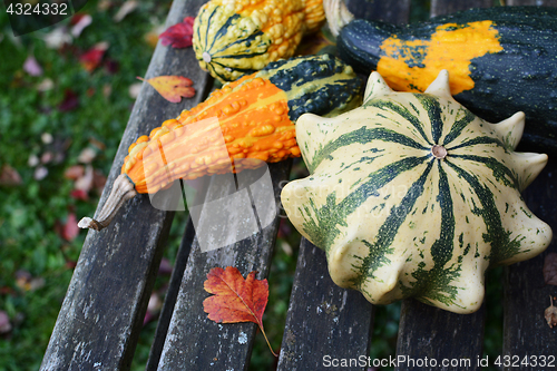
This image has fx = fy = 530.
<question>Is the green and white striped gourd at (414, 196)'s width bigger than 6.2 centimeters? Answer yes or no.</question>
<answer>yes</answer>
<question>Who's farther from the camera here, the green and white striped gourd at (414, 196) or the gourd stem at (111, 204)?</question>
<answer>the gourd stem</answer>
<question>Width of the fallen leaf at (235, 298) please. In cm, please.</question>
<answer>~3.7 centimeters</answer>
